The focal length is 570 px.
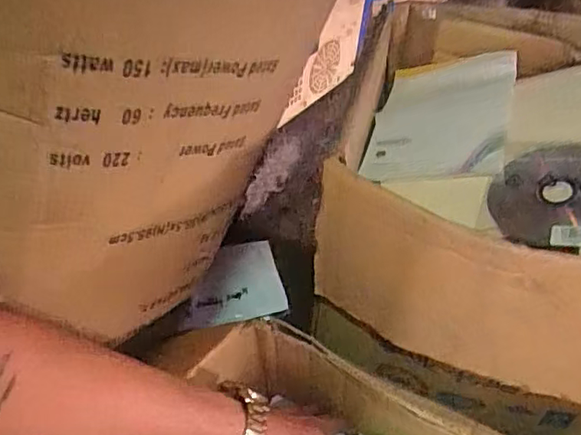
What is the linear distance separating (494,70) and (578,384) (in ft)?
1.125

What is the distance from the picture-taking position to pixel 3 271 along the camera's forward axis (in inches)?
17.68

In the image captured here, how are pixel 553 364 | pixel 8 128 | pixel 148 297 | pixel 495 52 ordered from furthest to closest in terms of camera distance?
pixel 495 52 > pixel 148 297 > pixel 553 364 > pixel 8 128

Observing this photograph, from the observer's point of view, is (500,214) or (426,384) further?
(426,384)

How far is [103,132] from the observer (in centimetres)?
39.3

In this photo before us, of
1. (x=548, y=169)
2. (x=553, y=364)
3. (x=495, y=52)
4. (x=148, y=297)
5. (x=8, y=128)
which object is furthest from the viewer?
(x=495, y=52)

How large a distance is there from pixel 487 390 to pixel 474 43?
0.378 m

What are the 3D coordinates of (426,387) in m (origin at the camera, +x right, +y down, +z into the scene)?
(0.142, 0.178, 0.596)

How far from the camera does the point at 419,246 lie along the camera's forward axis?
44.5 cm

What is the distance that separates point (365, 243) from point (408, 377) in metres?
0.197

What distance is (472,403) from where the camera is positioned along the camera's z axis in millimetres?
587

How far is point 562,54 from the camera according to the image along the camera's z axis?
613 mm

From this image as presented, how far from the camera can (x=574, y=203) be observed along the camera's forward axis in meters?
0.480

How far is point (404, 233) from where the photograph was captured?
0.446 metres

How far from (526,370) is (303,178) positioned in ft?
2.148

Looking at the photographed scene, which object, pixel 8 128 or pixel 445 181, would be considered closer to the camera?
pixel 8 128

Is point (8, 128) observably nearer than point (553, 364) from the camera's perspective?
Yes

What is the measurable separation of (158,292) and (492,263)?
33.0 cm

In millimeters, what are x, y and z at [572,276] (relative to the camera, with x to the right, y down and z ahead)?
(197, 41, 397)

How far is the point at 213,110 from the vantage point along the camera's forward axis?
43.7 centimetres

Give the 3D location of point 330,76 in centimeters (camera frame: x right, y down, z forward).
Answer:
(7.4, -25.8, 104.3)

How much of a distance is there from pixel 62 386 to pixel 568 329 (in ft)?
1.196

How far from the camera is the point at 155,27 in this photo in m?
0.384
